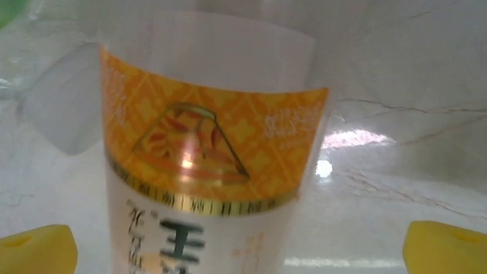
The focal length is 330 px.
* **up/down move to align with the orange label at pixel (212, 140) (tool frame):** up by 1.7 inches
